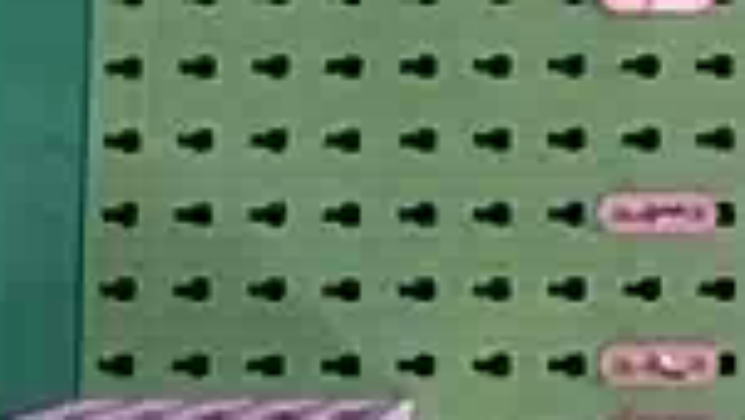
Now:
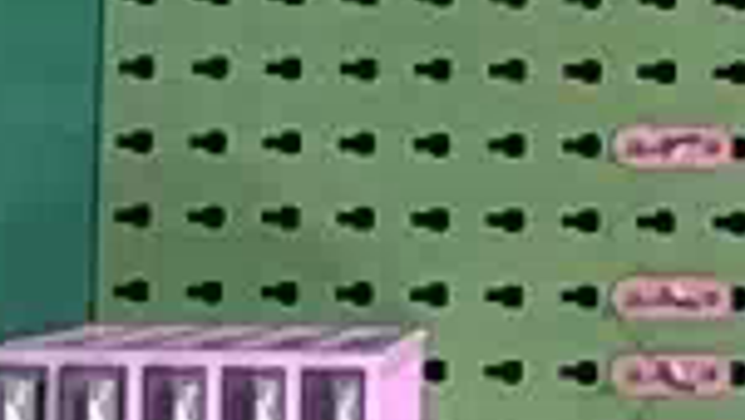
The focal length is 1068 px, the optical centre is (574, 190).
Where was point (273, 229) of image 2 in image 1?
[260, 302]
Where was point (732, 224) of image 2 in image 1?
[718, 290]
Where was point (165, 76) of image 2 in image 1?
[150, 150]
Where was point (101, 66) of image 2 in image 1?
[86, 142]
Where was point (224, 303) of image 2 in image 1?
[211, 377]
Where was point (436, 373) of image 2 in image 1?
out of view
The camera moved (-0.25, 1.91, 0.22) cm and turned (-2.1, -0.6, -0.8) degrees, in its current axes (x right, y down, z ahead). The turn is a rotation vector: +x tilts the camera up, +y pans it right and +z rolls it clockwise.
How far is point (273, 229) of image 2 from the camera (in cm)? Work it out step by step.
In image 1: (260, 302)
Lens distortion: small
Corrected for the turn = (260, 302) rotated by (2.1, 0.6, 0.8) degrees = (272, 258)
Disparity in y = 258 - 229 = 29 px
Pixels from centre = 258 - 190 = 68 px
Depth = (focal length · move down - pixels from centre · move ahead) / disparity = (1068 · 1.91 - 68 · 0.22) / 29 = (2039.88 - 14.96) / 29 = 2024.92 / 29 = 69.8 cm
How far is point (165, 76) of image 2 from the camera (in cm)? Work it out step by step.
In image 1: (150, 150)
Lens distortion: small
Corrected for the turn = (150, 150) rotated by (2.1, 0.6, 0.8) degrees = (163, 105)
Disparity in y = 105 - 76 = 29 px
Pixels from centre = 105 - 190 = -85 px
Depth = (focal length · move down - pixels from centre · move ahead) / disparity = (1068 · 1.91 - (-85) · 0.22) / 29 = (2039.88 - (-18.7)) / 29 = 2058.58 / 29 = 71.0 cm
